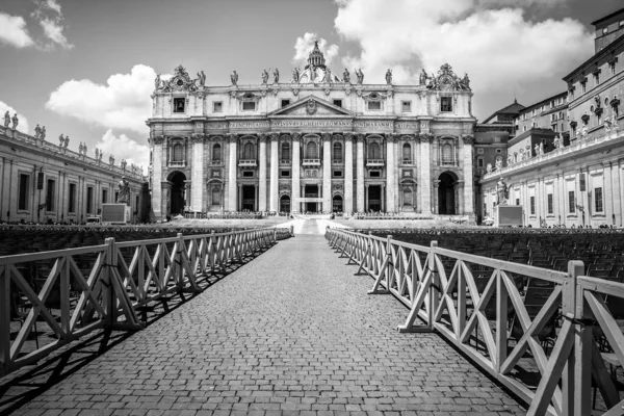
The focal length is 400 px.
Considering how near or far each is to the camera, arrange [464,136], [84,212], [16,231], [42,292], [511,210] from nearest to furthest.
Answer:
[42,292] < [16,231] < [511,210] < [84,212] < [464,136]

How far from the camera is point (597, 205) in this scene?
37.2 meters

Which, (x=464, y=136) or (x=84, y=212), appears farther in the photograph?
(x=464, y=136)

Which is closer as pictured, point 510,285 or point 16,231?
point 510,285

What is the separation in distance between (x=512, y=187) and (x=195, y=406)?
57844 millimetres

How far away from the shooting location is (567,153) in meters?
40.0

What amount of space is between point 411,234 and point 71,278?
40.6 ft

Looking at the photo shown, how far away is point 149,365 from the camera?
15.7 feet

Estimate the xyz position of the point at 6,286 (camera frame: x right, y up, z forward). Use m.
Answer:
(-3.05, -0.79, 4.04)

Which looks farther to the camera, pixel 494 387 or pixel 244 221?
pixel 244 221

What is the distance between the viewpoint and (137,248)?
7426mm

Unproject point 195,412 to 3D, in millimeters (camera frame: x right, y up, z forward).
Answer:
(-1048, -1830, 3611)

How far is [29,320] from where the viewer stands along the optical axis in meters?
4.42

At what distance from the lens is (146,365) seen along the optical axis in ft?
15.7

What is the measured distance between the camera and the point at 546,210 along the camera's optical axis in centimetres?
4528

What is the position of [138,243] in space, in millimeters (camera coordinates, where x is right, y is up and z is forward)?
(-3102, -643, 7223)

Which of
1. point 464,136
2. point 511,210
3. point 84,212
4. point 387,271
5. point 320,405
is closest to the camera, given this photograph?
point 320,405

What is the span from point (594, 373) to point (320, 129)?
215 ft

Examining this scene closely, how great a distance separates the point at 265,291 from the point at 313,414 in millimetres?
6099

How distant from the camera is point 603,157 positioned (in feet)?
117

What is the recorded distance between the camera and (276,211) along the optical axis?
212 ft

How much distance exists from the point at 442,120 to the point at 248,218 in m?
36.7

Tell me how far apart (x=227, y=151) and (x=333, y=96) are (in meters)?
20.3
